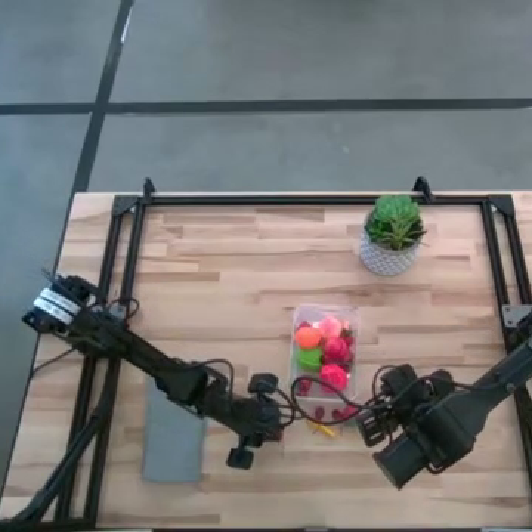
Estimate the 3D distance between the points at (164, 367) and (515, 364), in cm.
52.6
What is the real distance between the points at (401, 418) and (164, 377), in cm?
39.3
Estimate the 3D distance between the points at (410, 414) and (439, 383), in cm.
9.6
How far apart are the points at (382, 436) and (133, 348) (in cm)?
42.5
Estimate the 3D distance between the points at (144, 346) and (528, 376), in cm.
55.3
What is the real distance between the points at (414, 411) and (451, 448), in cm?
11.9
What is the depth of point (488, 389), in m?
0.629
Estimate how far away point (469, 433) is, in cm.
61.8
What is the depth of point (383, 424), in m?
0.782
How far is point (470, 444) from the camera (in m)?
0.624
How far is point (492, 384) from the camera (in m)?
0.628
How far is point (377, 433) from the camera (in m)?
0.780
